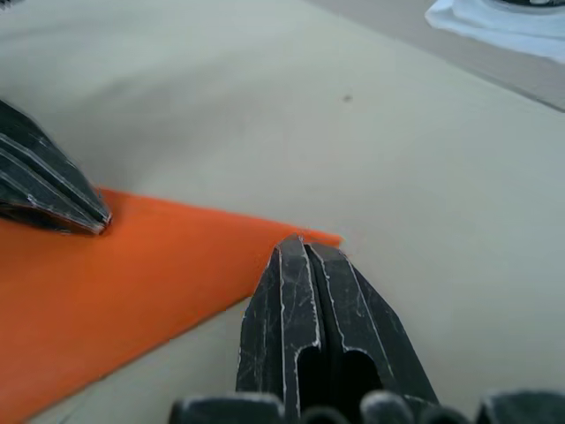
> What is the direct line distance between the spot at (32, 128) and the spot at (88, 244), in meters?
0.046 metres
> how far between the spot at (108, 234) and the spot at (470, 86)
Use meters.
0.174 metres
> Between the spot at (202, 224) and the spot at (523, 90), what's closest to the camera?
the spot at (202, 224)
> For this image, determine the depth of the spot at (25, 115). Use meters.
0.119 metres
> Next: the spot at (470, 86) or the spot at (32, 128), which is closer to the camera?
the spot at (32, 128)
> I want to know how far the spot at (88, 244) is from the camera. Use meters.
0.112 metres
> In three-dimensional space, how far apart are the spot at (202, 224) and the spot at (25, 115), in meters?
0.074 metres
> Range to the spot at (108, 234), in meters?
0.114 metres
